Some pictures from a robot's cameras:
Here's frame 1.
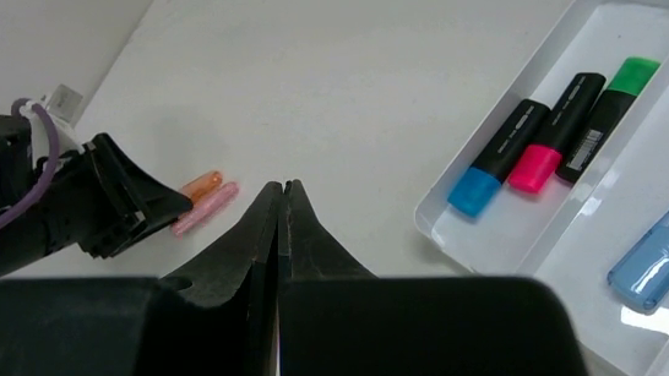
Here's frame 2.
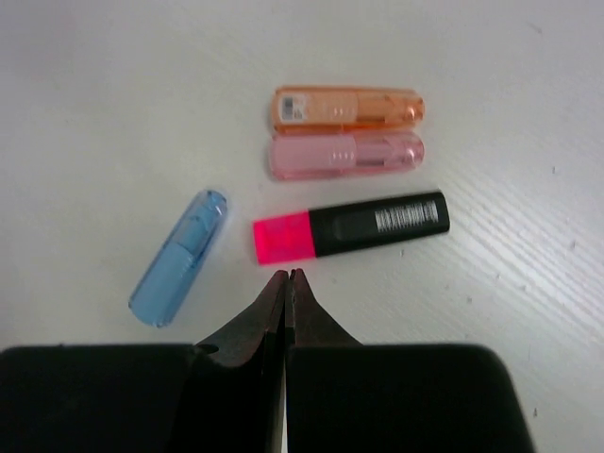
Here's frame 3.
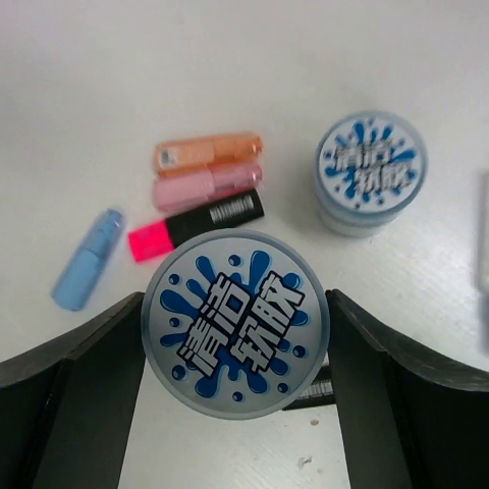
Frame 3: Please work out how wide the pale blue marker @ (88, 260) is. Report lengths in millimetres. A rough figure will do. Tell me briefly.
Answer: To grasp the pale blue marker @ (88, 260), the gripper must open about 25 millimetres.
